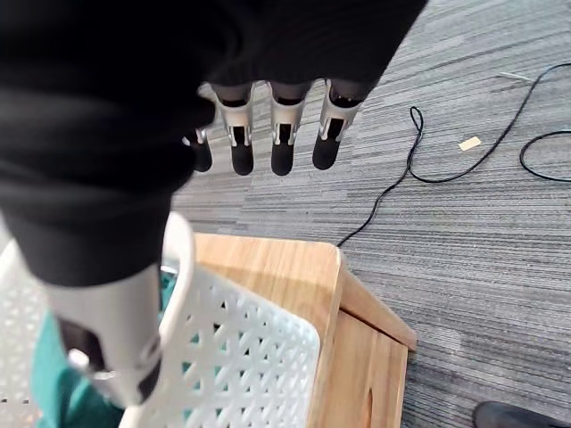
Depth comparison of the surface at (346, 178) and the surface at (500, 242): the farther is the surface at (346, 178).
The real-world distance between the surface at (500, 242) and the surface at (201, 355) is approximately 632 mm.
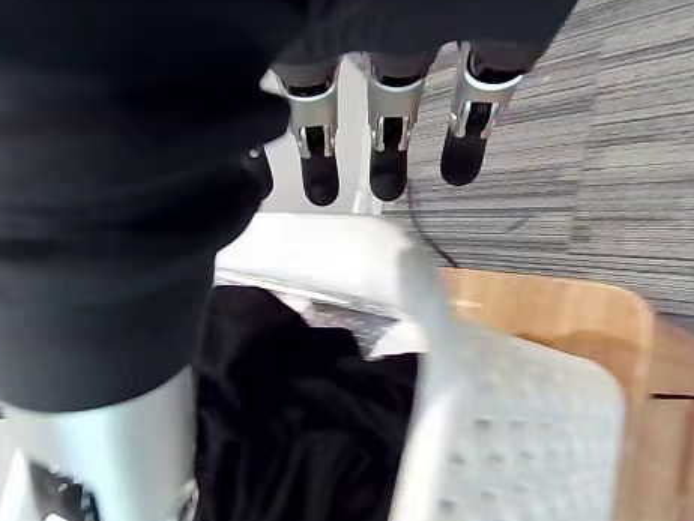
Depth comparison of the surface at (391, 231) and the surface at (39, 365): the farther is the surface at (391, 231).
The real-world distance between the surface at (552, 249) and the surface at (23, 418) is approximately 615 mm.
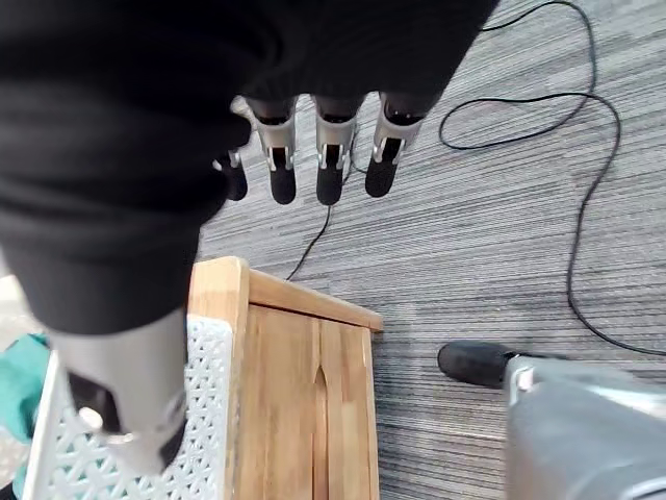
Depth comparison of the surface at (392, 352) and the surface at (404, 142): the farther is the surface at (392, 352).
The real-world distance between the surface at (480, 25) and the surface at (602, 267) is approximately 621 mm.
